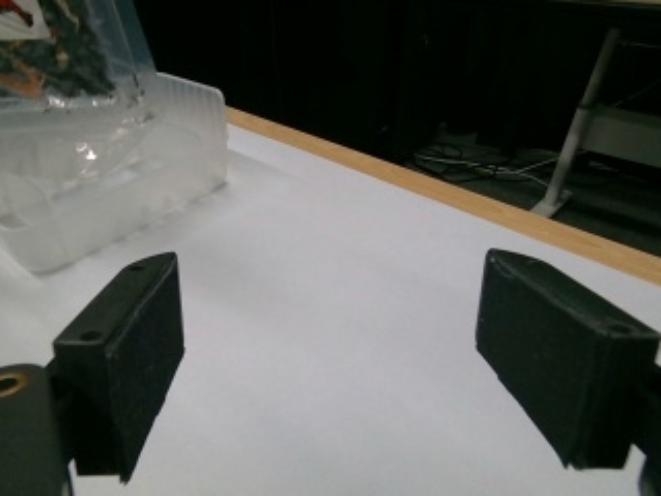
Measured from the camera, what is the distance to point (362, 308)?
32.7cm

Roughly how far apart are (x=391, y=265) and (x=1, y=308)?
301 mm

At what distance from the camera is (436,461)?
0.779 feet

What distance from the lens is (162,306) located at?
0.276ft

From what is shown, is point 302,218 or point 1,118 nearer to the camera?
point 1,118

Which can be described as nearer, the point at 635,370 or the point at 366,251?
the point at 635,370

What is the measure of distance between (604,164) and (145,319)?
2.203 m

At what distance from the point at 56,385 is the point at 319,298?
27.2 cm

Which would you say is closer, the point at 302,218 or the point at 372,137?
the point at 302,218

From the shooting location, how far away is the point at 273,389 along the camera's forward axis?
0.883 feet

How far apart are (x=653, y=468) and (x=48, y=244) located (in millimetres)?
374

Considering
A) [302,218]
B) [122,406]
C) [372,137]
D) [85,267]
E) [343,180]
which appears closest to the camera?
[122,406]

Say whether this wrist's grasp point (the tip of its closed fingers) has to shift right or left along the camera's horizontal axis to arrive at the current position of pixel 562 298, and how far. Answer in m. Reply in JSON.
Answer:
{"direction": "right", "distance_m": 0.041}

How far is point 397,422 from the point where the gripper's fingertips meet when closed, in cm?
17.2

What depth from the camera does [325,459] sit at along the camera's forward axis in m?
0.236

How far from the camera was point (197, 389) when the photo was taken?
0.267m

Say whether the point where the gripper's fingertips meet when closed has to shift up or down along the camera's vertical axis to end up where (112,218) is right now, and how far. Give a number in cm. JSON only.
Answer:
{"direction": "up", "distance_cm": 3.4}

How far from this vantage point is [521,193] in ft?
5.948

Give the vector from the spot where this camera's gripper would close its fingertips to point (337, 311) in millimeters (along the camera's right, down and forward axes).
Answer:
(6, 37, 212)

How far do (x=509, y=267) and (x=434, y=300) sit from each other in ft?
0.813

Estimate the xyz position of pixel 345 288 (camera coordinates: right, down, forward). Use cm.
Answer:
(1.1, 3.1, 34.4)

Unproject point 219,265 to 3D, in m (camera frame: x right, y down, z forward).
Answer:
(-0.091, 0.014, 0.360)

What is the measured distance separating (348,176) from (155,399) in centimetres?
42.1

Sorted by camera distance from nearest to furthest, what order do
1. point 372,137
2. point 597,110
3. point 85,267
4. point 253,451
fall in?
1. point 253,451
2. point 85,267
3. point 597,110
4. point 372,137

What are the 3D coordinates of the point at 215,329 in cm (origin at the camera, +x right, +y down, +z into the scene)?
(-8.0, 5.7, 30.6)

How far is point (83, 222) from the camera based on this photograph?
0.344 metres

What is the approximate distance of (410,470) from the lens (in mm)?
233
